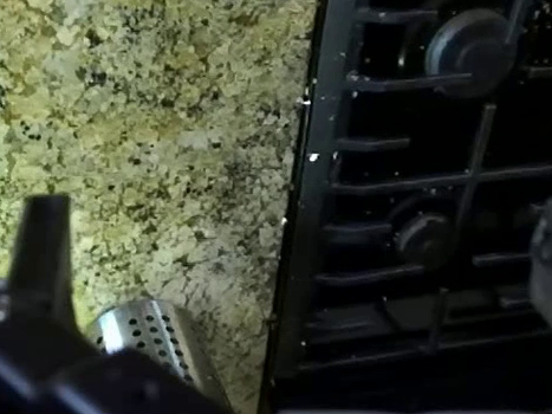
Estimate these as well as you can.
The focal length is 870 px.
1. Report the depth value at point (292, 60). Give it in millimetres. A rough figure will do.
723
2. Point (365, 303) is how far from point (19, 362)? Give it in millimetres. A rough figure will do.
823
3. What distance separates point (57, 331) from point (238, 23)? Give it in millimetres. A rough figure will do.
597
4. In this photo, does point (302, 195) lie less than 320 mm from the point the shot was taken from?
Nope
